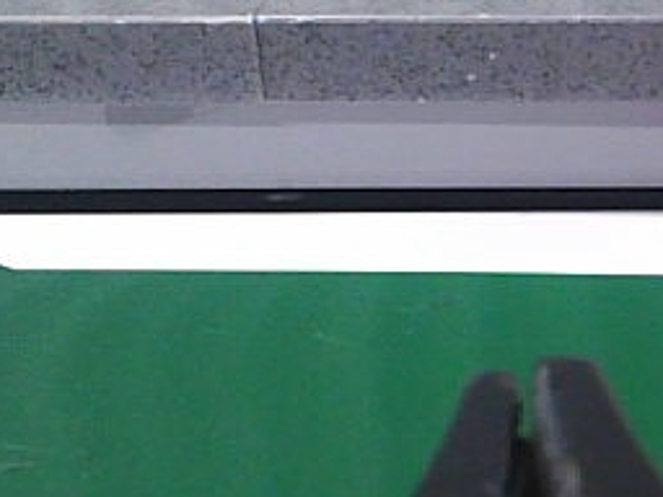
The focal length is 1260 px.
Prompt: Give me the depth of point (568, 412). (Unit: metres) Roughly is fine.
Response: 0.10 metres

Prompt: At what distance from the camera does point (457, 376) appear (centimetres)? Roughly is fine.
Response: 34 centimetres

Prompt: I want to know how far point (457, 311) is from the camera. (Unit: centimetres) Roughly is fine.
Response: 36 centimetres

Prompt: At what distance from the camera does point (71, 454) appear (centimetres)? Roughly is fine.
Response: 33 centimetres

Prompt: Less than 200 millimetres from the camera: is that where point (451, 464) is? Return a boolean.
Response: true

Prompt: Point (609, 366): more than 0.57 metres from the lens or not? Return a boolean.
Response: false

